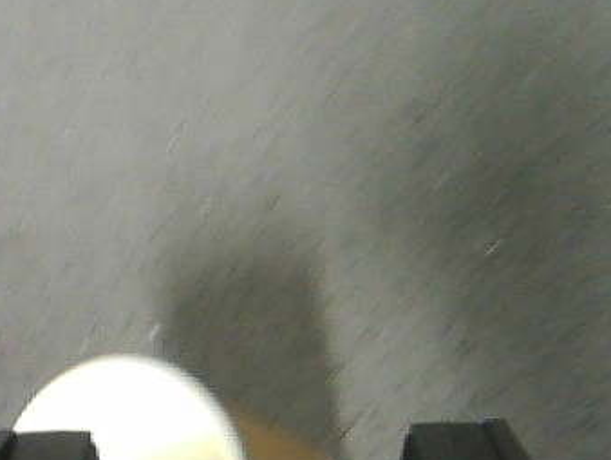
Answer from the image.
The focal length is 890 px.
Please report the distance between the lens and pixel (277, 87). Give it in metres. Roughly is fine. Roughly 0.44 m.
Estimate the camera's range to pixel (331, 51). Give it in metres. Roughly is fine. Roughly 0.44 m.
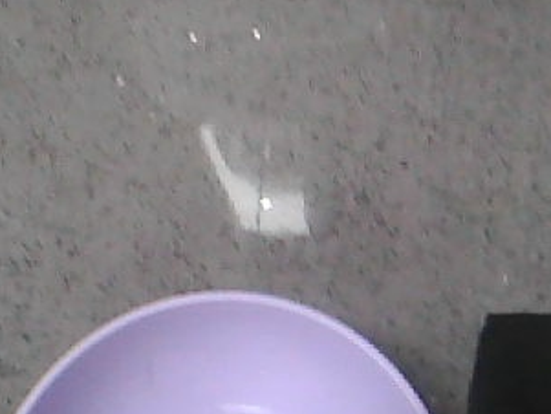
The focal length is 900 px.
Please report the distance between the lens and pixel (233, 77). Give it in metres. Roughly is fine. Roughly 0.40 m.
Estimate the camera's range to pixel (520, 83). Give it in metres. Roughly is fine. Roughly 0.39 m.
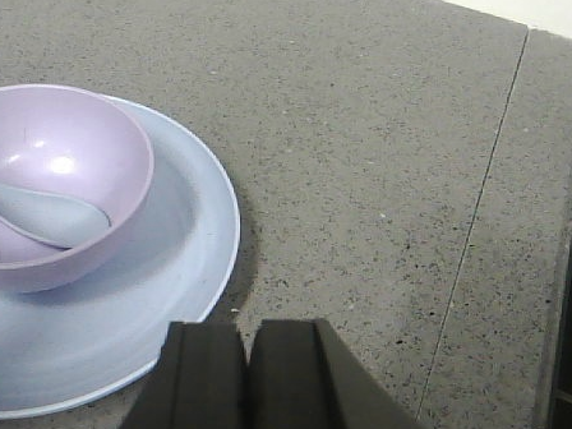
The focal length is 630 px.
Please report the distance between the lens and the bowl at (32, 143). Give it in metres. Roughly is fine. Roughly 0.38 m.
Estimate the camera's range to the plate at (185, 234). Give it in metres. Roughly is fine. Roughly 0.37 m.
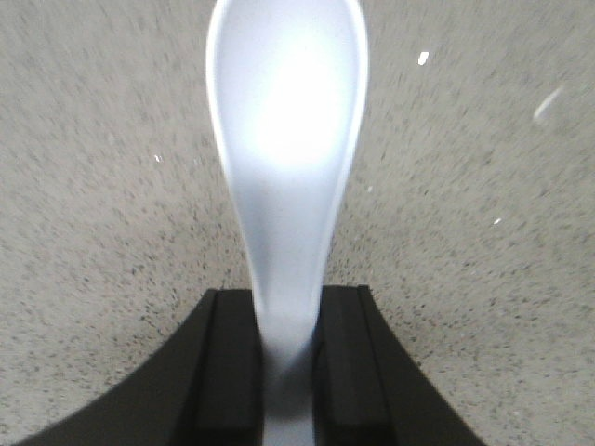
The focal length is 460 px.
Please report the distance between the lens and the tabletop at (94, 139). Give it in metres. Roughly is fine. Roughly 0.31 m.
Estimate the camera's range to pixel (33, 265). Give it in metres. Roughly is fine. Roughly 0.28 m.
